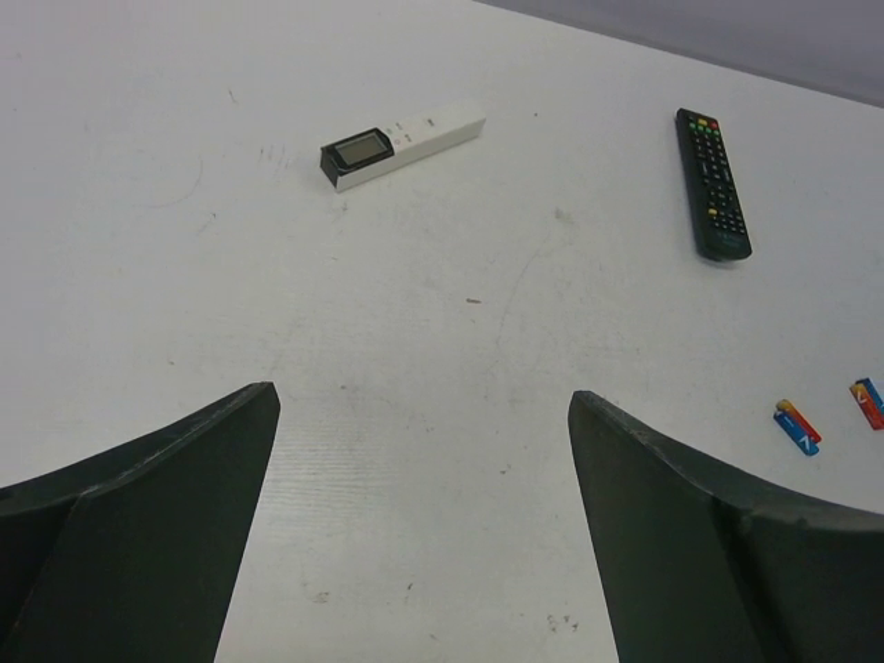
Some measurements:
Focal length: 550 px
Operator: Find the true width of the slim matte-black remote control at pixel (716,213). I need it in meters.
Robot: about 0.046 meters
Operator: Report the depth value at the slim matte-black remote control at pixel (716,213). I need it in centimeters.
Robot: about 50.8 centimeters
